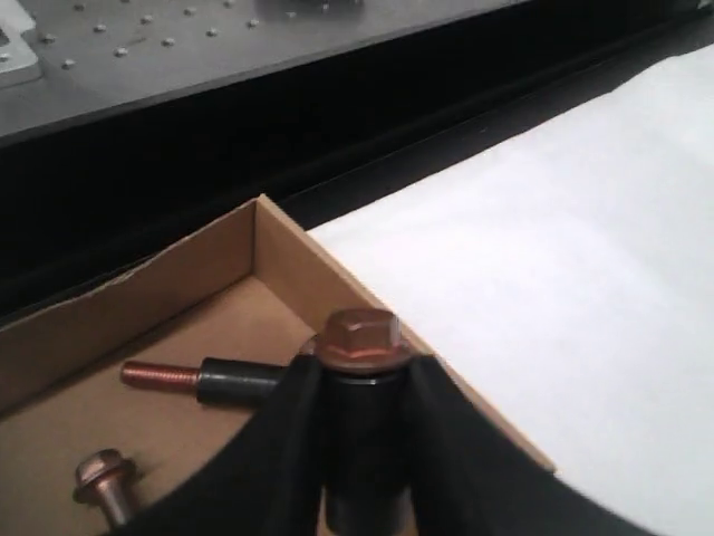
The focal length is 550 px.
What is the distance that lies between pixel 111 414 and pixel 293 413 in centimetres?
15.4

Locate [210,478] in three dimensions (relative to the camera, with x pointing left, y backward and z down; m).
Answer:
(0.019, -0.072, 0.030)

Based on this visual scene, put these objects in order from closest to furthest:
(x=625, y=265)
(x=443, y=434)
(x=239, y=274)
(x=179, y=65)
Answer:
(x=443, y=434), (x=239, y=274), (x=179, y=65), (x=625, y=265)

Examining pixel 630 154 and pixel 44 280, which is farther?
pixel 630 154

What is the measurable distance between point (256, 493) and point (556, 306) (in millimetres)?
248

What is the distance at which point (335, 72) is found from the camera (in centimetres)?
31.6

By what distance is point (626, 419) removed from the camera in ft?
0.82

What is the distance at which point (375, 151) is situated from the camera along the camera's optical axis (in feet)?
1.21

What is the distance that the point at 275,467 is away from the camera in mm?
75

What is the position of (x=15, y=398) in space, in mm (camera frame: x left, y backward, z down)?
(121, -197, 54)

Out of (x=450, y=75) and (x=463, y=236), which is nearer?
(x=463, y=236)

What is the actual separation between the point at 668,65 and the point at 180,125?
1.411 feet

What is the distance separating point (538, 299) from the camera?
28.8cm

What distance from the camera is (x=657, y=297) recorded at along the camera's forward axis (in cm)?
30.2

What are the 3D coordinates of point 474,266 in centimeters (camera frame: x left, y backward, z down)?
(-6.3, -29.7, 1.2)

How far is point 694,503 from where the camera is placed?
8.96 inches

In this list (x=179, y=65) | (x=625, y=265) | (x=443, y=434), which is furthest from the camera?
(x=625, y=265)

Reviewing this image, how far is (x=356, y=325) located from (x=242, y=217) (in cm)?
13.4

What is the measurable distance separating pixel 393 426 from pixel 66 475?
0.15 metres

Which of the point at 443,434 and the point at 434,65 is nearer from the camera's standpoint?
the point at 443,434

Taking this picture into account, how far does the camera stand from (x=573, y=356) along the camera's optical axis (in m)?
0.27

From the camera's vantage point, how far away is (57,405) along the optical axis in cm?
21.1

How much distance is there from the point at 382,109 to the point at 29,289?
226 mm
